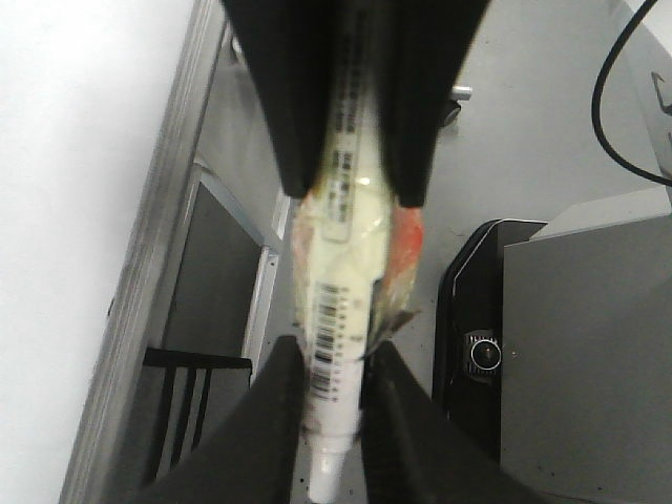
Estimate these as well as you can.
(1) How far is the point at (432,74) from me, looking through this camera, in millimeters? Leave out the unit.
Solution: 78
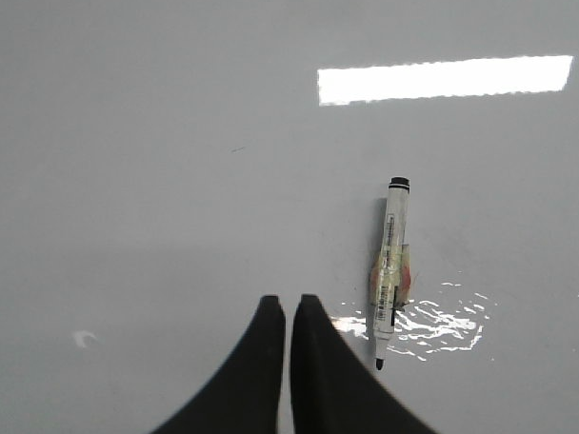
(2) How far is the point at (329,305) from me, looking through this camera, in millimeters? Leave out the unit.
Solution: 360
